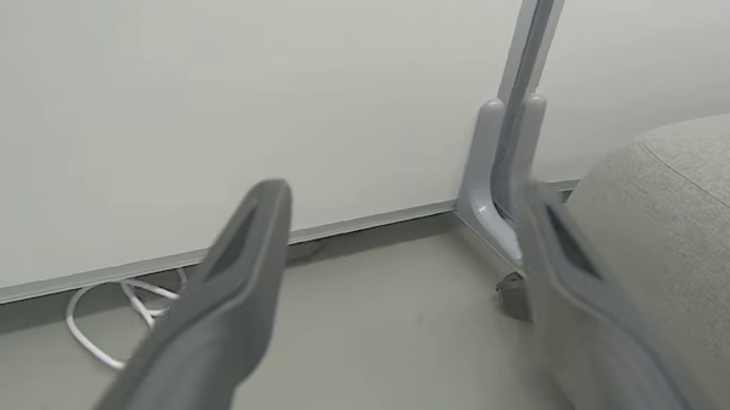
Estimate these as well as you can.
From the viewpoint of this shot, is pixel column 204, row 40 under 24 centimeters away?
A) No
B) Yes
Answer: A
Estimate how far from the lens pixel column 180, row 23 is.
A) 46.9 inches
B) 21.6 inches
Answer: B
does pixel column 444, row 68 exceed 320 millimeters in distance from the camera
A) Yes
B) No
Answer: A
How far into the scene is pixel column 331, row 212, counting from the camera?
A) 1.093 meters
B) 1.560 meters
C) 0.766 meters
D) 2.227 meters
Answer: C
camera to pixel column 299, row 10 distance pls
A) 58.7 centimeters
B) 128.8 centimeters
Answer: A
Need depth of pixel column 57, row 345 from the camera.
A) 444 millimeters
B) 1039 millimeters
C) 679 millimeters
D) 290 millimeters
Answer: C
